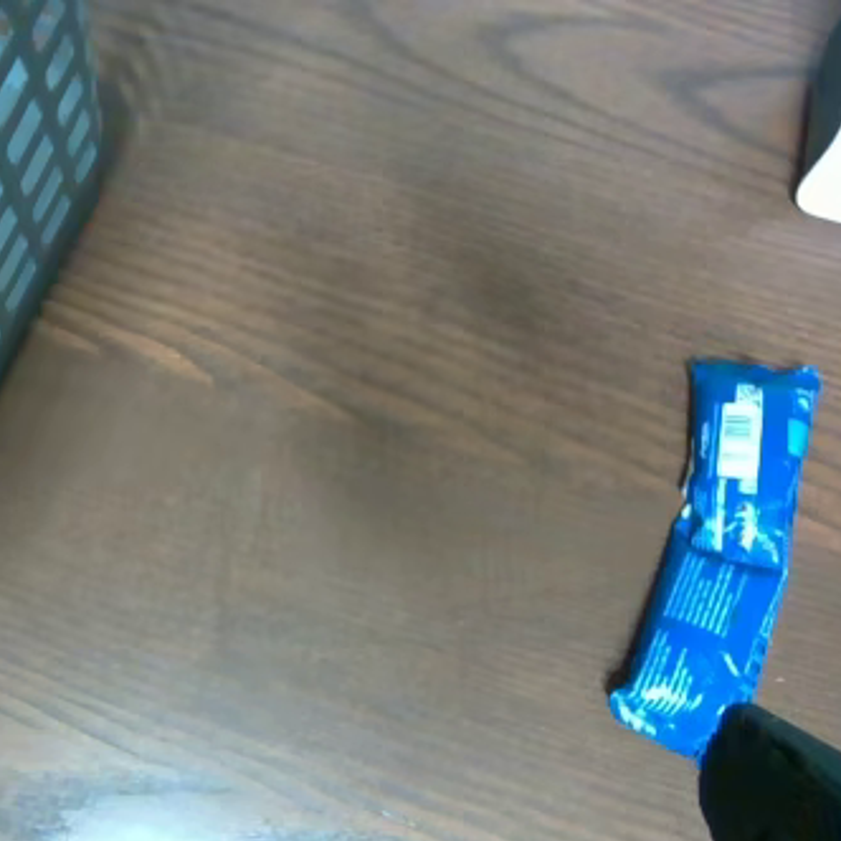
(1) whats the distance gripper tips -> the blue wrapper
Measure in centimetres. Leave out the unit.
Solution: 34.0
